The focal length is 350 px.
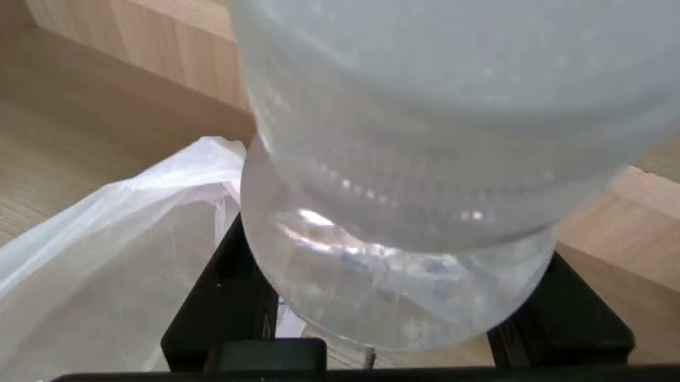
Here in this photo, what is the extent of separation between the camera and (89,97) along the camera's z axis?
51.5cm

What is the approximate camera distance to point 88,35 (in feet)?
1.849

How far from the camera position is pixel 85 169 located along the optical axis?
44.6 cm

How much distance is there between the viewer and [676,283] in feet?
1.690

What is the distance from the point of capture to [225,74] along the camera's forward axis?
0.523 m

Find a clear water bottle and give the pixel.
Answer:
(403,191)

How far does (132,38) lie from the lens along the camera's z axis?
535 millimetres

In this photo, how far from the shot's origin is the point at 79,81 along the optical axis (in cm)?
52.8

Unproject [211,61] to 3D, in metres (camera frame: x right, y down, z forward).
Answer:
(-0.187, -0.193, 0.512)

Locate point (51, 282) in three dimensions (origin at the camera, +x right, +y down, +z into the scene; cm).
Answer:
(-30.3, 9.8, 36.3)

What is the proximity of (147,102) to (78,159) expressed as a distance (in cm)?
13.3

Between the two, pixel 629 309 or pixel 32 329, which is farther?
pixel 629 309

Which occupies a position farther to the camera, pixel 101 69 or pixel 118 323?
pixel 101 69

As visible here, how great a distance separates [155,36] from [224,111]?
0.474 ft

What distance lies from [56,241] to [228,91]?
1.086 ft

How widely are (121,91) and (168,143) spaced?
0.431 ft

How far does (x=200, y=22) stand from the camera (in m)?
0.468
